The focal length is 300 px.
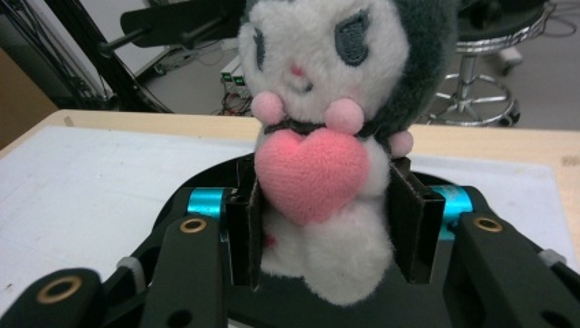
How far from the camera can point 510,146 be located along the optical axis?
0.304 metres

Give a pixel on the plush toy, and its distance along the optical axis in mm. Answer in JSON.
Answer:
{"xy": [328, 129], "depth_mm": 80}

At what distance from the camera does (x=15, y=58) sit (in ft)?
6.198

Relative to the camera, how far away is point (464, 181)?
0.274m

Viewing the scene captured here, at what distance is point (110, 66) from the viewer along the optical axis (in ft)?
4.158

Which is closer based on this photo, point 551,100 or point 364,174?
point 364,174

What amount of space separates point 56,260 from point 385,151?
38.5cm

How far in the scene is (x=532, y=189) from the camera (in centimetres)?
25.1

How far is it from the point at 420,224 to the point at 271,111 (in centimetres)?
4.9

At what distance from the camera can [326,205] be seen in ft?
0.255

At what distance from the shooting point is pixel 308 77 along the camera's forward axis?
78mm

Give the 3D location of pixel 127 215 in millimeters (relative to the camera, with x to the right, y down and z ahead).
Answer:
(-189, 61, 346)

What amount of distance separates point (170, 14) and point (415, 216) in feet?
0.628

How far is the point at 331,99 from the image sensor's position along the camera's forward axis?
78mm

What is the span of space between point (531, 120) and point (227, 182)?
128.3 centimetres

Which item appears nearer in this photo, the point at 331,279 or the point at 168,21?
the point at 331,279

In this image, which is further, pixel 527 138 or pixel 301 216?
pixel 527 138

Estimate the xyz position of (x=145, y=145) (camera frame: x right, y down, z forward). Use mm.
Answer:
(-215, -27, 443)
